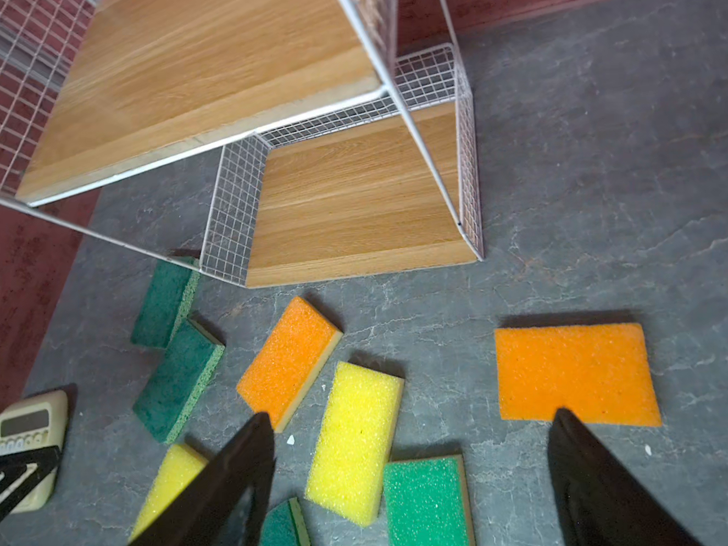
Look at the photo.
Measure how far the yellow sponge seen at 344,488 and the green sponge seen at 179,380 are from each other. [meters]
About 0.248 m, straight-line.
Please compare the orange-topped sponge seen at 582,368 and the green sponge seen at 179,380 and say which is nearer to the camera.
The orange-topped sponge.
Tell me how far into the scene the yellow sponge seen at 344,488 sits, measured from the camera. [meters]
About 0.329 m.
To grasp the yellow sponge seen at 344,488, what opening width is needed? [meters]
Around 0.069 m across.
